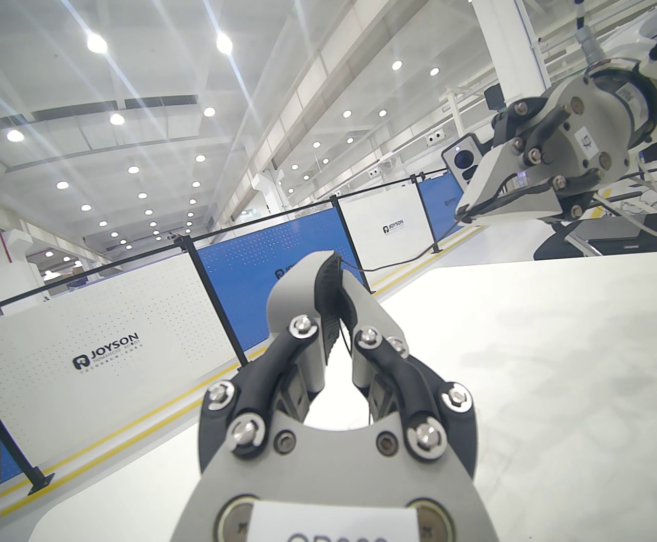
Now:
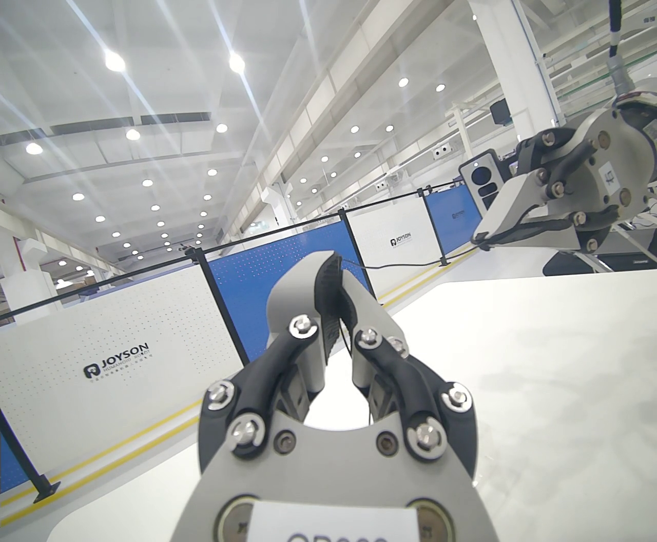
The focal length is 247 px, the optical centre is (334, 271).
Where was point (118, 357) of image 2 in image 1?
[107, 348]
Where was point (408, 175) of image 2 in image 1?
[401, 161]
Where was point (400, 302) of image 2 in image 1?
[392, 289]
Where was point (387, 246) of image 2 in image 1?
[380, 233]
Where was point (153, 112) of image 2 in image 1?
[138, 96]
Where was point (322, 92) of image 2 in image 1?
[313, 74]
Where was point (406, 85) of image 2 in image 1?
[399, 68]
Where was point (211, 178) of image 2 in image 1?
[200, 165]
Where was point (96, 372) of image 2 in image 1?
[86, 363]
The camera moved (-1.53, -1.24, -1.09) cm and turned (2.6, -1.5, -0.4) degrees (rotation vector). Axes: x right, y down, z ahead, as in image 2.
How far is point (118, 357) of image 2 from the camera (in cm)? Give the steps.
In image 1: (107, 348)
Lens distortion: too large to triangulate
Estimated depth: about 162.4 cm
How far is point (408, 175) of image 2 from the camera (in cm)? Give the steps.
In image 1: (401, 161)
Lens distortion: small
Corrected for the turn = (401, 161) rotated by (-2.6, 1.5, 0.4) degrees = (407, 174)
Shift in x = 407 - 408 = -1 px, too small to triangulate
Estimated depth: about 604.9 cm
